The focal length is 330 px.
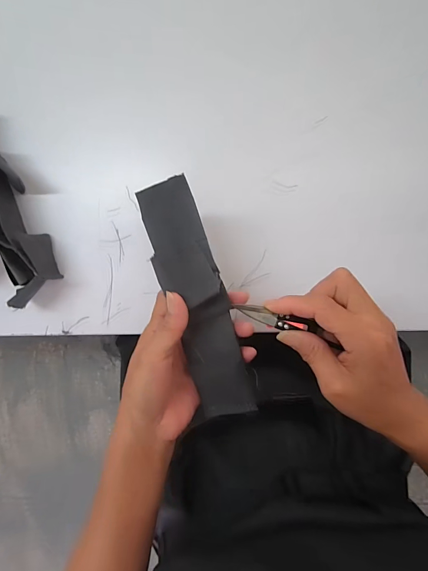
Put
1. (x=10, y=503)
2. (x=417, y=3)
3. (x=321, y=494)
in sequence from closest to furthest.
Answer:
(x=321, y=494), (x=417, y=3), (x=10, y=503)

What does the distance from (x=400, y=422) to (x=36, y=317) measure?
35.6cm

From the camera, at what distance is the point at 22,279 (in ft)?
1.03

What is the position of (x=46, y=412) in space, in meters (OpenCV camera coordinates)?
(-0.641, 0.488, 1.221)

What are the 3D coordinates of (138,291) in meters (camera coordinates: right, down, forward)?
(-0.082, 0.007, 0.354)

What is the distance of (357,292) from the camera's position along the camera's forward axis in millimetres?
227

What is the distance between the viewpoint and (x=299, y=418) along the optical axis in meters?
0.34

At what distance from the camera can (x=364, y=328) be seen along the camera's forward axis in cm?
21.5

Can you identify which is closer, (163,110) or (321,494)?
(321,494)

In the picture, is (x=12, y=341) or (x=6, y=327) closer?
(x=6, y=327)

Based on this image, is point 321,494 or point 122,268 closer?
point 321,494

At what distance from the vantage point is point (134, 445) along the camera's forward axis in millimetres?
242

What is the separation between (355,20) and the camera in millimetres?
366

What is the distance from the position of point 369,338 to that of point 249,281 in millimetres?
160

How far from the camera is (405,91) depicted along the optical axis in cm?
35.3

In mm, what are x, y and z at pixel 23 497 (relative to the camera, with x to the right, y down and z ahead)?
(-813, 909, 1349)

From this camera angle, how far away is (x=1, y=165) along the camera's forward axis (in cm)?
32.3

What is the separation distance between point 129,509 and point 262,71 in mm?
443

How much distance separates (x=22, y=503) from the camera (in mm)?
1362

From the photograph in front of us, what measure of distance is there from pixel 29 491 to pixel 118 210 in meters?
1.54

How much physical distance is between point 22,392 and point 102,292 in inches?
45.21

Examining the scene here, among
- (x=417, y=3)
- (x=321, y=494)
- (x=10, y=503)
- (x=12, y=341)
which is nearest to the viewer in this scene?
(x=321, y=494)

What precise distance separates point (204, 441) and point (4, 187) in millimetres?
323
